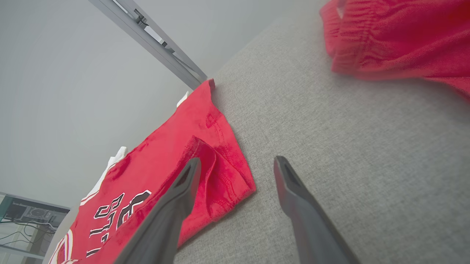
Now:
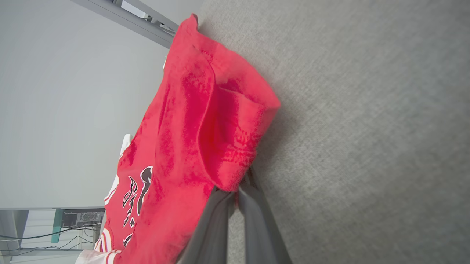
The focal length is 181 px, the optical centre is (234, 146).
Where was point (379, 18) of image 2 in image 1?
[327, 140]
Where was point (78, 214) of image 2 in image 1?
[27, 207]
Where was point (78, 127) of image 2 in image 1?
[70, 122]
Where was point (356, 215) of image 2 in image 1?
[293, 250]
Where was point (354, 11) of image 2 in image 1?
[316, 130]
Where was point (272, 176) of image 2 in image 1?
[248, 215]
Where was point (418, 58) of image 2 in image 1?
[339, 169]
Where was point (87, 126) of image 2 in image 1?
[80, 124]
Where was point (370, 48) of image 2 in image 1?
[318, 155]
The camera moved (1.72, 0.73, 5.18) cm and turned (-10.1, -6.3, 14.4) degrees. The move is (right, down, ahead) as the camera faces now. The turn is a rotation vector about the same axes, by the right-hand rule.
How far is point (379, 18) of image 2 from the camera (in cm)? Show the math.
Match in image 1: (327, 140)
Lens distortion: too large to triangulate
Depth ≈ 7.3 cm
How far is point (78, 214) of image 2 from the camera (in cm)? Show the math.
Match in image 1: (27, 207)
Lens distortion: too large to triangulate
Depth ≈ 107.5 cm
